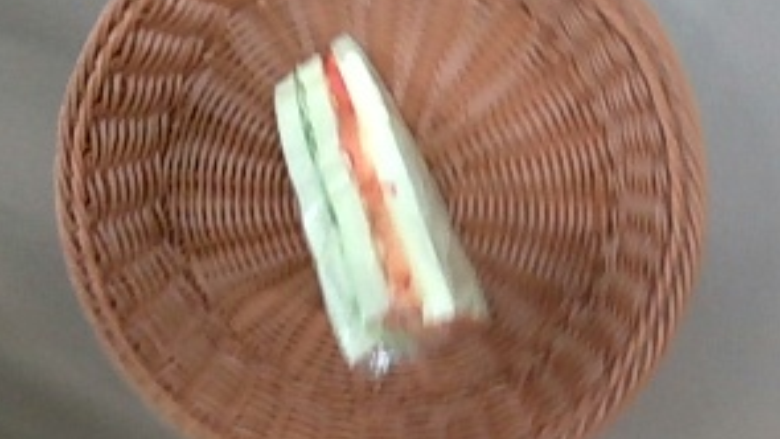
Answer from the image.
bigger irl out of the round reddish-brown wicker basket at [538, 83] and the sandwich: the round reddish-brown wicker basket
Since the round reddish-brown wicker basket at [538, 83] won't move, the sandwich must go to the right in the image to meet it.
the on-screen vertical direction for getting the round reddish-brown wicker basket at [538, 83] to the sandwich is down
